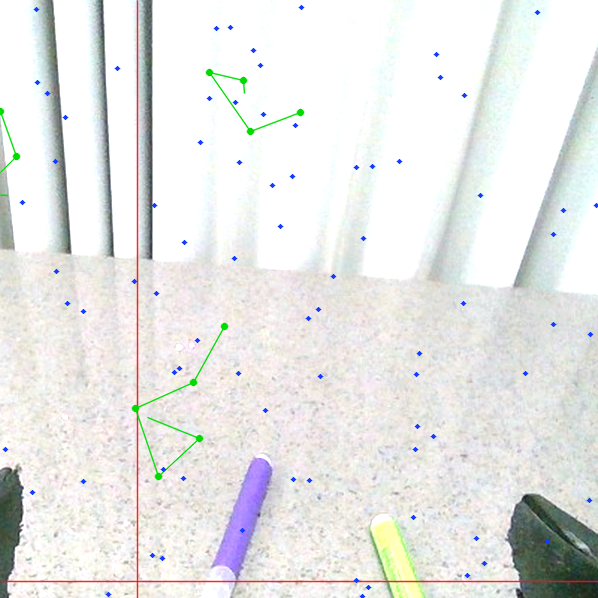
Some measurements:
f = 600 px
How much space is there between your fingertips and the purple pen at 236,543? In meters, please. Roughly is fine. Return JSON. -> {"result_m": 0.26}
